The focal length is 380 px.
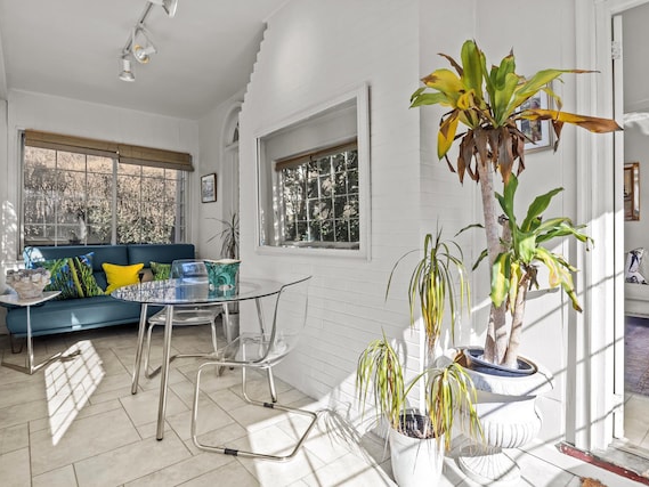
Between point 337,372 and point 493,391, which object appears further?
point 337,372

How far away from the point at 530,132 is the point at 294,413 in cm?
198

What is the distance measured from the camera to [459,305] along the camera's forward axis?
207 cm

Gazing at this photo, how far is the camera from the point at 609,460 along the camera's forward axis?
170 centimetres

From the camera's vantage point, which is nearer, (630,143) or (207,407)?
(630,143)

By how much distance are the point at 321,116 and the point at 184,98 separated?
2.86 m

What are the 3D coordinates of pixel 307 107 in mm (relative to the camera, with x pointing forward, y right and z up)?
(2477, -110, 875)

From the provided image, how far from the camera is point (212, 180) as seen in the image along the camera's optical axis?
5023 millimetres

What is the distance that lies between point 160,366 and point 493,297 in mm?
2617

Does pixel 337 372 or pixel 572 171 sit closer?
pixel 572 171

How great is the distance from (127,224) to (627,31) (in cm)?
514

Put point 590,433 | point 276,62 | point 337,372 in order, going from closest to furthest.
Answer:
point 590,433 < point 337,372 < point 276,62

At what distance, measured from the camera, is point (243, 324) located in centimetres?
313

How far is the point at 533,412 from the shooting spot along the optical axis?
1.57 meters

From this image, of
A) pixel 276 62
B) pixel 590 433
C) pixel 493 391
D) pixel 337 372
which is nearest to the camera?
pixel 493 391

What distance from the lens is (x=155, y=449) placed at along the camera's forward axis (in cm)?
190

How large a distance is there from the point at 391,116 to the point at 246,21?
5.73ft

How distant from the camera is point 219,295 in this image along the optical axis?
206cm

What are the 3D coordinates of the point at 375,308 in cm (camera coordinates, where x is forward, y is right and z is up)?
(205, 27, -35)

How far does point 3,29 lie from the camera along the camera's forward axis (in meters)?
3.04

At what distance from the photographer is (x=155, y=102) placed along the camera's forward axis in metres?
4.65

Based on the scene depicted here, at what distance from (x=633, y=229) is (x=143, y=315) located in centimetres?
282

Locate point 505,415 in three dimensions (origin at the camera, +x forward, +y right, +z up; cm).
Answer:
(152, 72, -68)
